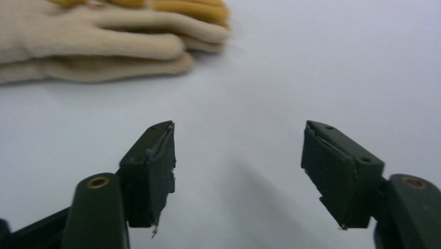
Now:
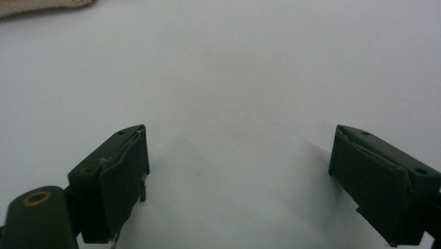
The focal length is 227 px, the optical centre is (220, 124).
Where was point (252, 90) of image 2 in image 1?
hidden
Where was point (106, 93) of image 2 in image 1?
[204, 162]
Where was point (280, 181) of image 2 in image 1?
out of view
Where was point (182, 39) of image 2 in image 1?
[265, 116]
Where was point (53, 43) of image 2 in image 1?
[155, 106]
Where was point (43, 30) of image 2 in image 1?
[146, 92]
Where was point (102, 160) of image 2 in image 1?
on the gripper
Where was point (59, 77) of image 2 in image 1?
hidden
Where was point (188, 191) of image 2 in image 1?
out of view
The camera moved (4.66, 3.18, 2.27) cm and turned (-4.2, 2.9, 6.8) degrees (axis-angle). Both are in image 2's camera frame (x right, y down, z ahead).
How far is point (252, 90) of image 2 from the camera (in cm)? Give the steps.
In image 1: hidden, so can't triangulate
Depth ≈ 12.3 cm
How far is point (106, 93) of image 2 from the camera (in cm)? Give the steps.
In image 1: (204, 162)
Lens distortion: small
With the camera's turn undone = (204, 162) rotated by (4.2, -2.9, -6.8) degrees = (196, 148)
Parallax in x = 196 − 106 = 90 px
Pixels from centre = 196 − 220 = -24 px
Depth = (focal length × move right − pixels from centre × move ahead) ÷ parallax = (227 × 4.66 − (-24) × 2.27) ÷ 90 = (1057.82 − (-54.48)) ÷ 90 = 1112.3 ÷ 90 = 12.4 cm
